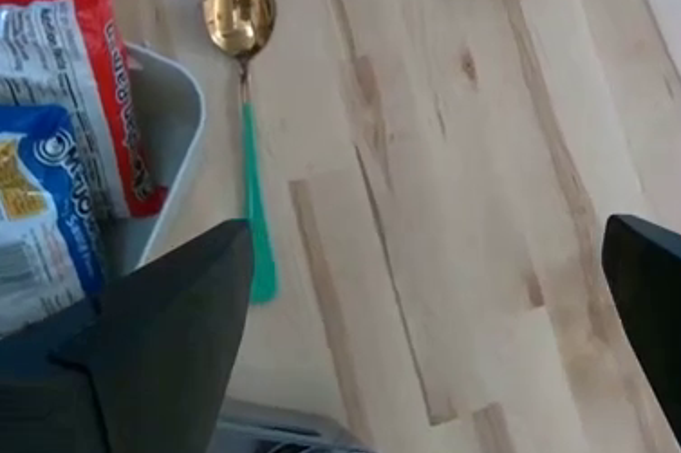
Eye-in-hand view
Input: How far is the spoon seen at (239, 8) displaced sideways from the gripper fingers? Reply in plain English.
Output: Seen from the wrist camera, the spoon seen at (239, 8) is offset from the fingertips by 9.4 cm left.
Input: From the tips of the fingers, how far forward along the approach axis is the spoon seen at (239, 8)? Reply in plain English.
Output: Along the tool axis, the spoon seen at (239, 8) sits beyond the tool tip by 24.0 cm.
